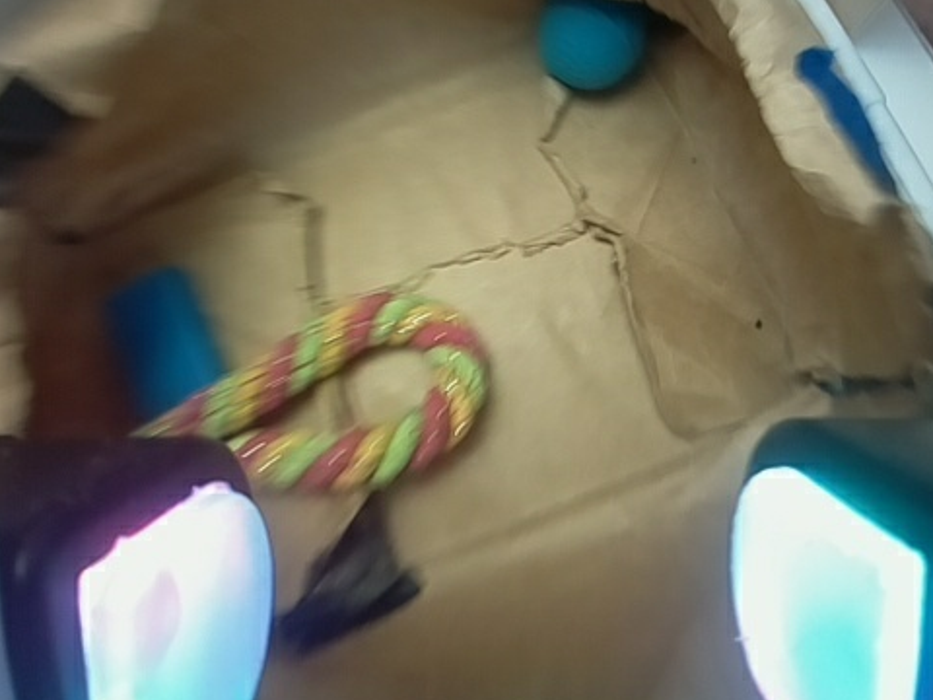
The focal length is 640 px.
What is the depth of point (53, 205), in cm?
22.0
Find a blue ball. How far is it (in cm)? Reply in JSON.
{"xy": [591, 41], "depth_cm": 22.7}
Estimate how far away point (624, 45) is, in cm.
22.8
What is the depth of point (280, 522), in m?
0.208
